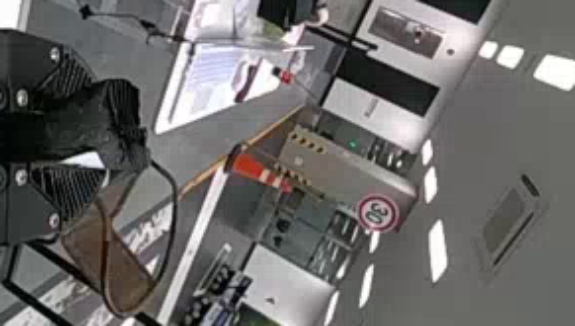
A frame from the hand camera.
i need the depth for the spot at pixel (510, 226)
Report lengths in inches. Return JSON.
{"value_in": 156.3}
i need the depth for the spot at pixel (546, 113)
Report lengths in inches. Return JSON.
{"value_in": 175.2}
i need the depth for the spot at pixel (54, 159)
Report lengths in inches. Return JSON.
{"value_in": 5.8}
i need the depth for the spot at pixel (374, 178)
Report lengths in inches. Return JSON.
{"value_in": 314.8}
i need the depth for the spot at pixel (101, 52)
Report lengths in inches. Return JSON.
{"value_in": 72.5}
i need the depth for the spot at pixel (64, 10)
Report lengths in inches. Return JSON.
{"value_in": 59.3}
